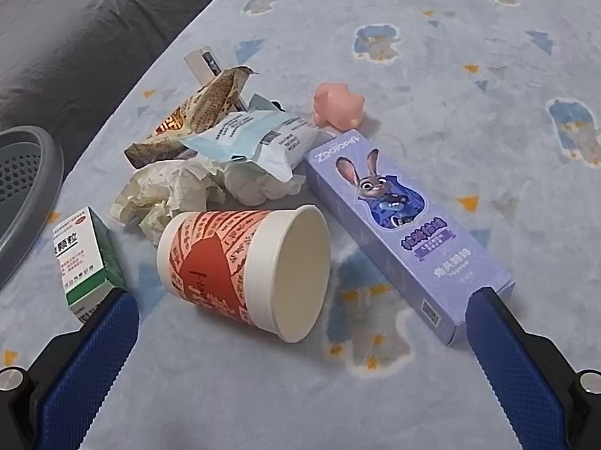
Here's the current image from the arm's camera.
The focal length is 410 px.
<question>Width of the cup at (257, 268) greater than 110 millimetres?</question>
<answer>no</answer>
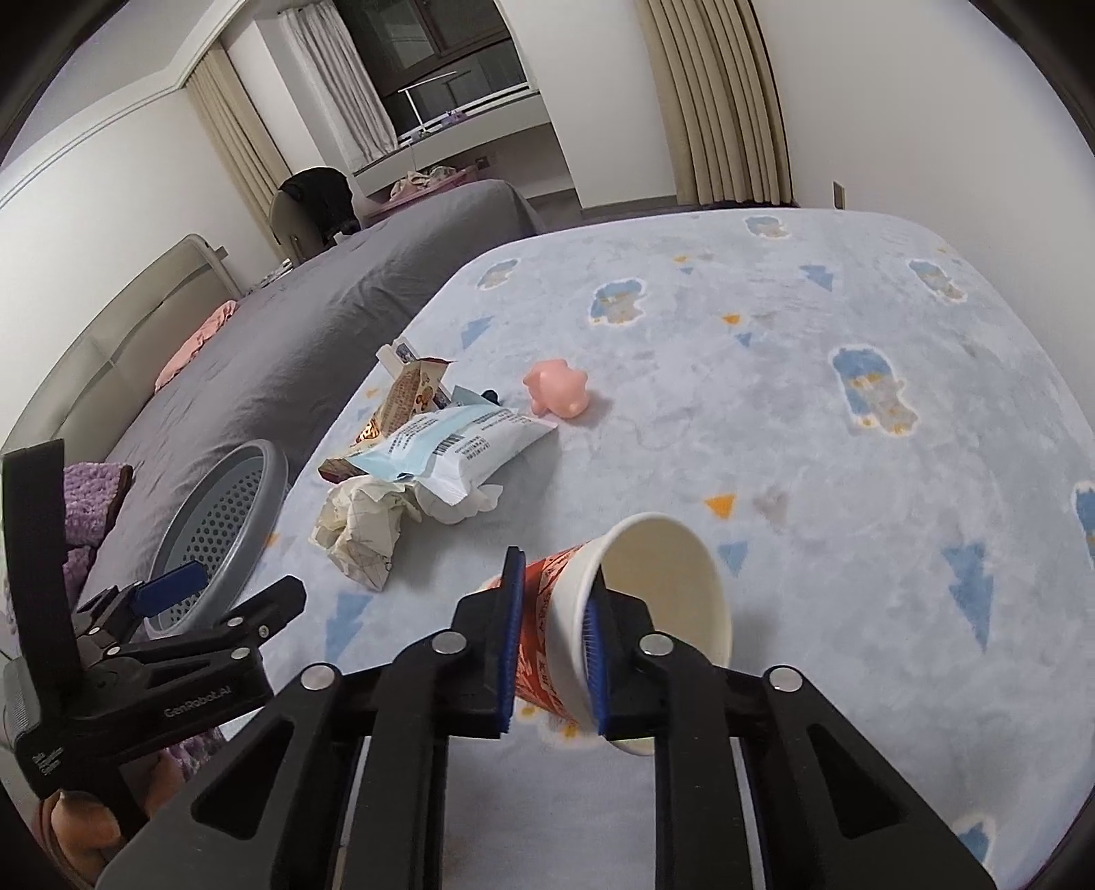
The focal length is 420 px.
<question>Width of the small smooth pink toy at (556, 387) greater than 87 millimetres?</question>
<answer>no</answer>
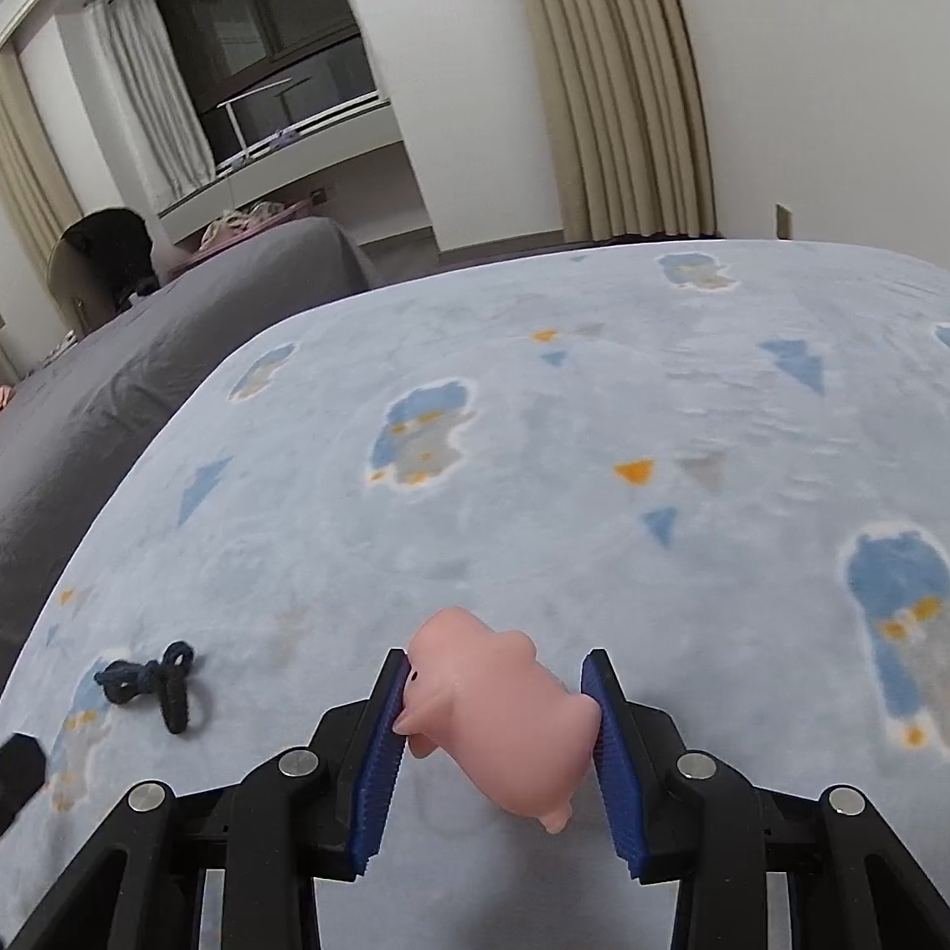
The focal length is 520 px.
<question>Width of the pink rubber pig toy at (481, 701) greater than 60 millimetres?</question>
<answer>no</answer>
